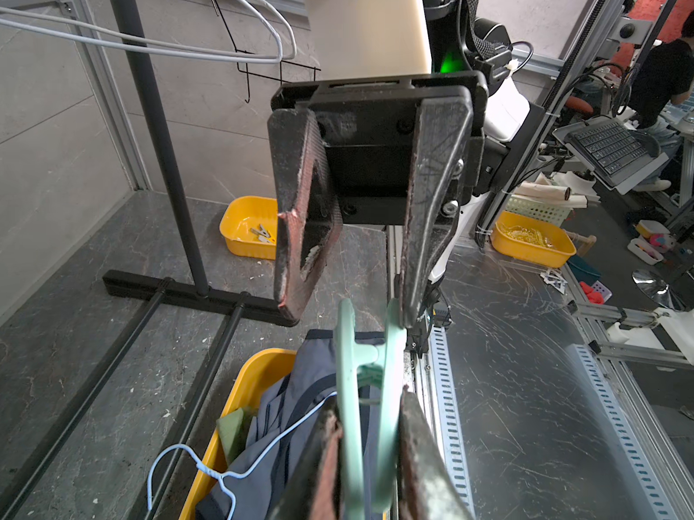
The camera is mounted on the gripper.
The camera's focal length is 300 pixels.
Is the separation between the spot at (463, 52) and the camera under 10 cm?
No.
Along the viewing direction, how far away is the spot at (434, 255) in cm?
That's 13.5 cm.
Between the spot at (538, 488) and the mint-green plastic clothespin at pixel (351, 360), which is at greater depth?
That's the spot at (538, 488).
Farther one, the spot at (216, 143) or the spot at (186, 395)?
The spot at (216, 143) is the farther one.
